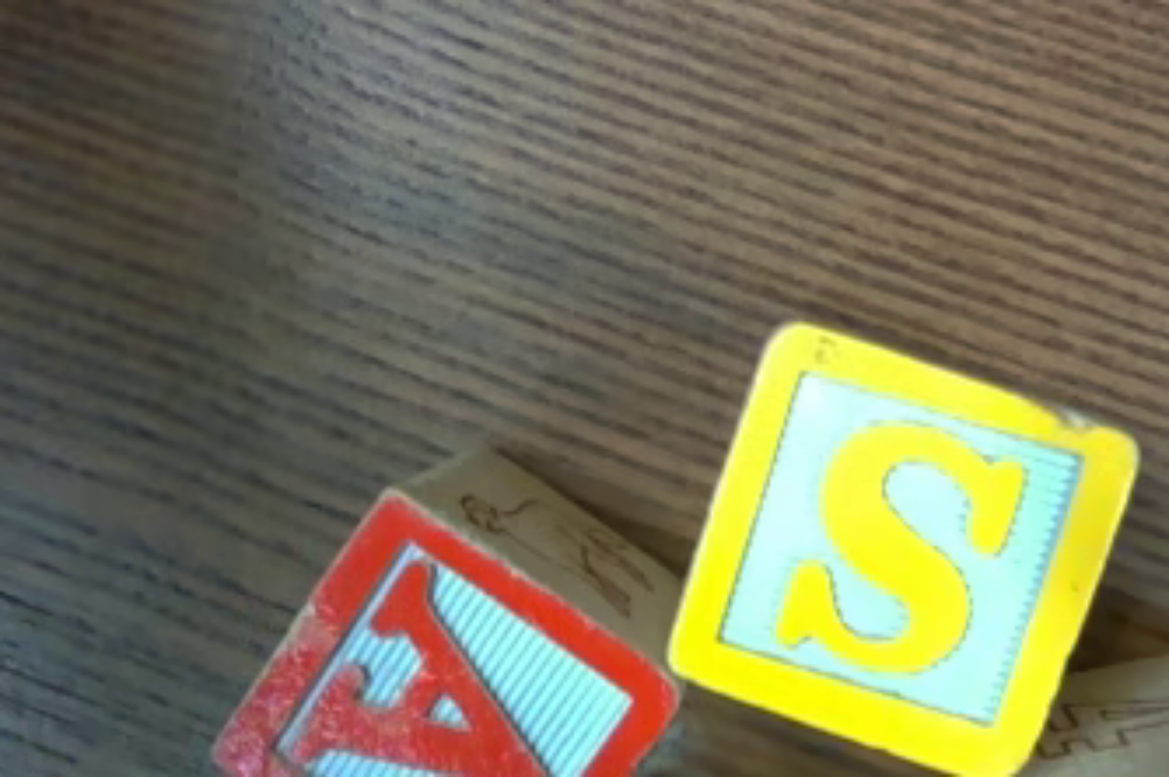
<question>What depth would a depth sensor at the camera report for the cube at pixel x=915, y=505 in inches?</question>
<answer>Approx. 3.4 inches.</answer>
<question>Would you mind estimating how wide the cube at pixel x=915, y=505 is in inches?</question>
<answer>Approx. 1.2 inches.</answer>
